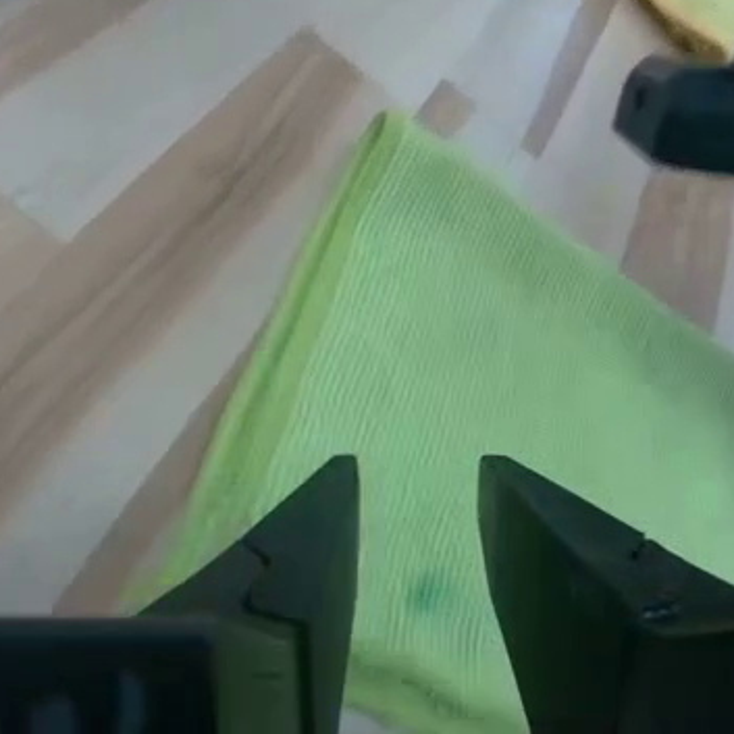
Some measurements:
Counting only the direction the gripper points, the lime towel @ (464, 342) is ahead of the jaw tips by 0.080 metres.
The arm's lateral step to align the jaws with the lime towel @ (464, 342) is 0.020 metres right.
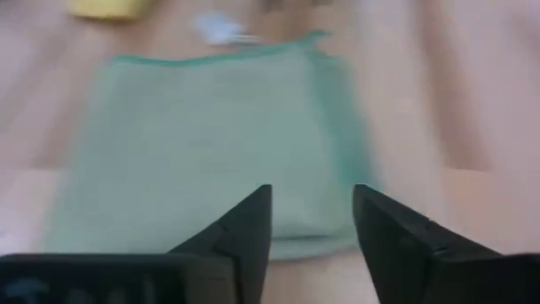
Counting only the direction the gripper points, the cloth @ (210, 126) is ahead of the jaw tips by 0.129 metres.
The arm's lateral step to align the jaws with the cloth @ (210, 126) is 0.072 metres left.
